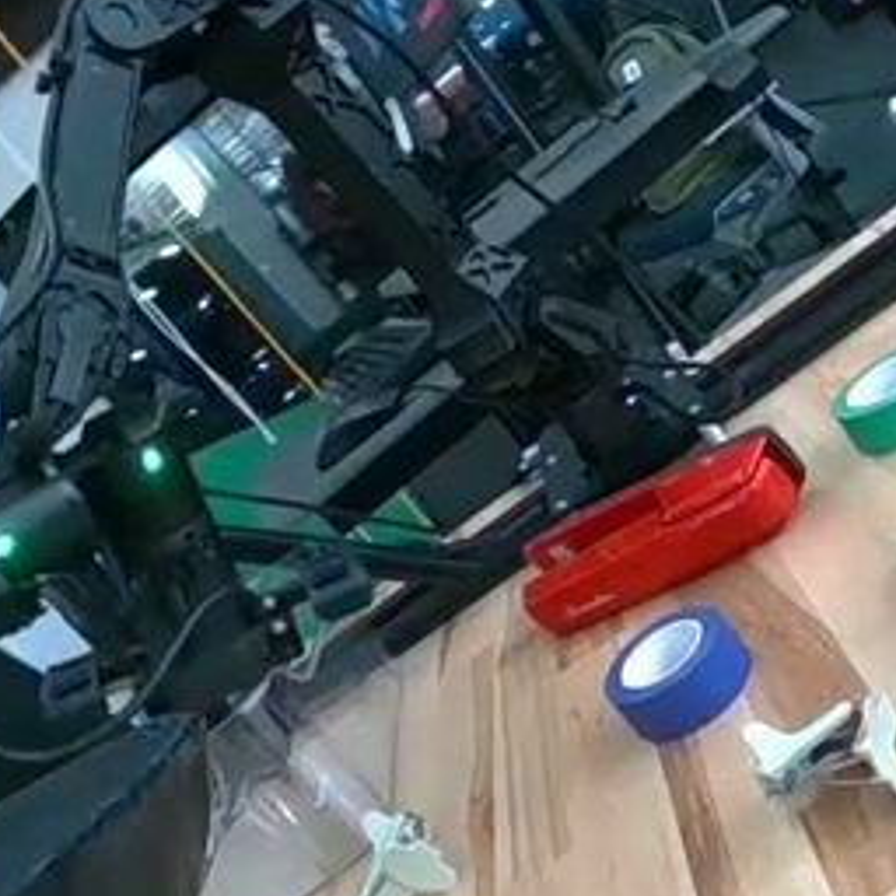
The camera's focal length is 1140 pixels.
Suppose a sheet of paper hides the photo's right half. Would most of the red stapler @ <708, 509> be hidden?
yes

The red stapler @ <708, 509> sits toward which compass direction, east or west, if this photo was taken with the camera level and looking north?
east

